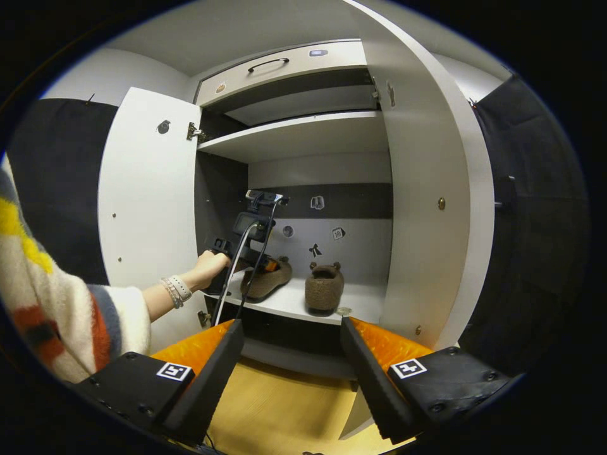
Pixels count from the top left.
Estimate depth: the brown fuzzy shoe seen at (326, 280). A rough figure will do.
40 cm
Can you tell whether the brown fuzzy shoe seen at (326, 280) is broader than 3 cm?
yes
